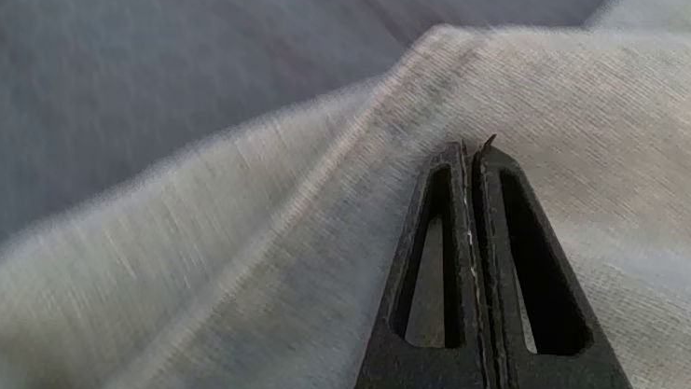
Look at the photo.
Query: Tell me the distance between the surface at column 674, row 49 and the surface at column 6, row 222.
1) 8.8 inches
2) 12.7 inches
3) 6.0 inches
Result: 3)
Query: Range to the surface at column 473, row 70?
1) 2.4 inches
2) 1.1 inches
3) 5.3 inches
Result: 3)
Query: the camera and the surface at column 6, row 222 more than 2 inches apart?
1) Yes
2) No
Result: 1)
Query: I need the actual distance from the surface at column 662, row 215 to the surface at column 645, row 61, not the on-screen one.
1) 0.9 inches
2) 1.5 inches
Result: 2)
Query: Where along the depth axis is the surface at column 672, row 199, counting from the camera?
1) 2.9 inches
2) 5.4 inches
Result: 2)
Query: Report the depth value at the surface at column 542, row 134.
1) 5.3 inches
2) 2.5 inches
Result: 1)
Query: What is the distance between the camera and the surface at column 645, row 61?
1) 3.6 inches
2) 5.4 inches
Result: 2)
